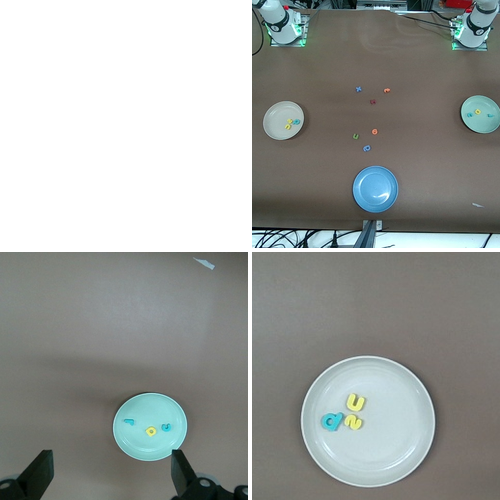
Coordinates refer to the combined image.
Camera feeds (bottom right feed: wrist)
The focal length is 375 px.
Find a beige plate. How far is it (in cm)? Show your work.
Pixel: (390, 463)
Edges: (300, 421), (435, 421)
Size in the image = 435 − 300 = 135 px
True size ≈ 20.0 cm
Depth = focal length × true size / size in the image = 375 × 20.0 / 135 = 55.6 cm
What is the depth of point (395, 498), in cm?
59.9
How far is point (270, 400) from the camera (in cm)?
57.2
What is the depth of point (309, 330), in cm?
55.6
